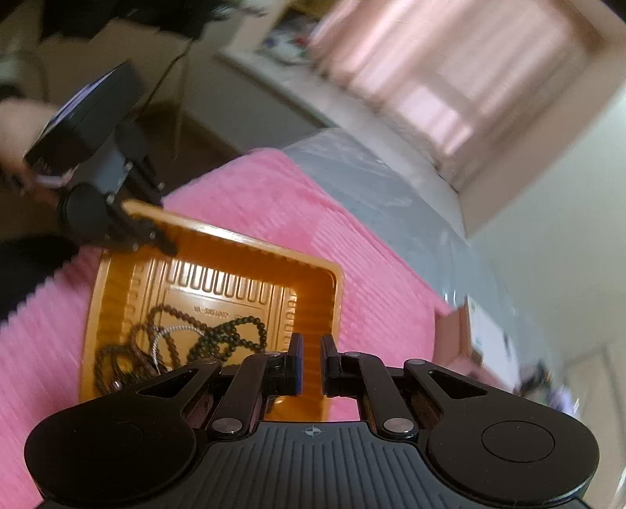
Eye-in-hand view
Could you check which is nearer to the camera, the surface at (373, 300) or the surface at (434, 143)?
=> surface at (373, 300)
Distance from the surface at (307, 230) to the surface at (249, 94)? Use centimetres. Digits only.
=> 101.4
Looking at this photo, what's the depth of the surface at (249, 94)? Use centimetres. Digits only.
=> 115.7
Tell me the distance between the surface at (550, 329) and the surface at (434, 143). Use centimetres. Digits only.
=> 133.7
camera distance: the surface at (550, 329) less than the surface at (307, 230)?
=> no
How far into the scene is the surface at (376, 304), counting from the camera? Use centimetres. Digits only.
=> 53.0
